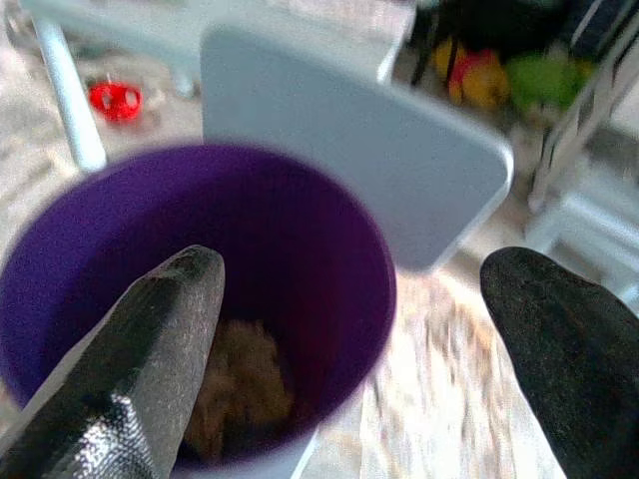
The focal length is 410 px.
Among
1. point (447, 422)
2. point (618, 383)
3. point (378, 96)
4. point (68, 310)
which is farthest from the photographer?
point (447, 422)

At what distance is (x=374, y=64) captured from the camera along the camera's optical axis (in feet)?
2.564

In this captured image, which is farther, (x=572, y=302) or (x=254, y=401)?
(x=254, y=401)

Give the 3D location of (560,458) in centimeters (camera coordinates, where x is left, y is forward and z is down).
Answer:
(-4.3, 7.3, 4.0)

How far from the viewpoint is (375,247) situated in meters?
0.342

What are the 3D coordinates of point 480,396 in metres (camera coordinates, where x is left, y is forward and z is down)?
(-0.357, 0.896, 0.354)

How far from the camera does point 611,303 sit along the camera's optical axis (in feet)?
0.231

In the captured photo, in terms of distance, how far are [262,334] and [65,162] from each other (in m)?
0.915

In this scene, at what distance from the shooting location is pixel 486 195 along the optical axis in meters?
0.402

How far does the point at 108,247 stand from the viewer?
14.46 inches

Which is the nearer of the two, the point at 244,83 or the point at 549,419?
the point at 549,419

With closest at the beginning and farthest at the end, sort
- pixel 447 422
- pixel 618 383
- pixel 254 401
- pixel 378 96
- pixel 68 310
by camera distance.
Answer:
1. pixel 618 383
2. pixel 68 310
3. pixel 378 96
4. pixel 254 401
5. pixel 447 422

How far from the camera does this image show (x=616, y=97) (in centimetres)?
98.7

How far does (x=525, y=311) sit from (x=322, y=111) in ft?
1.267

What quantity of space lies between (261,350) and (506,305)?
1.655 feet

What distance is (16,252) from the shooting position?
27.6cm

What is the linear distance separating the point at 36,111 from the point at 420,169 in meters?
1.300

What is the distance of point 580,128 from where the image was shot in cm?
112.6

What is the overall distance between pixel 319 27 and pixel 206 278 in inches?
34.77

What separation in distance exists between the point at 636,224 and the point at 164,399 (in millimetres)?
1122

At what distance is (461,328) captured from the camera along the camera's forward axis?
3.250ft

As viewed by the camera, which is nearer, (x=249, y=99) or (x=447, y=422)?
(x=249, y=99)

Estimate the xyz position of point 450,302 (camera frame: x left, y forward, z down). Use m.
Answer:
(-0.333, 1.031, 0.167)
